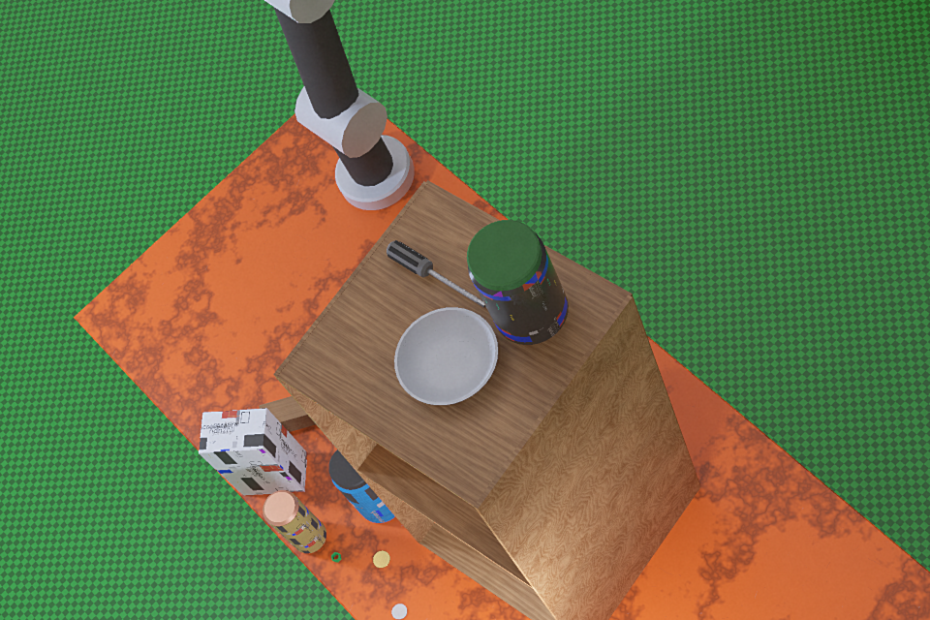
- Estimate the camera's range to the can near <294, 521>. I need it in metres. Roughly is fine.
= 2.4
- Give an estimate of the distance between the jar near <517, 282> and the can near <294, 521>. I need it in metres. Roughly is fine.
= 0.8
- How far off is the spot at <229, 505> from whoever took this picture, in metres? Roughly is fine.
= 3.4
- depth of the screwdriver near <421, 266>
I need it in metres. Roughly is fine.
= 1.9
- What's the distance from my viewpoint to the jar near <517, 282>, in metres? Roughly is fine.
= 1.7
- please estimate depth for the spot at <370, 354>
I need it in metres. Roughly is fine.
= 1.9
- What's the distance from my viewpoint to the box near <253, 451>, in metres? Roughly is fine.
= 2.4
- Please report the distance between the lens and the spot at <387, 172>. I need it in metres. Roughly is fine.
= 2.7
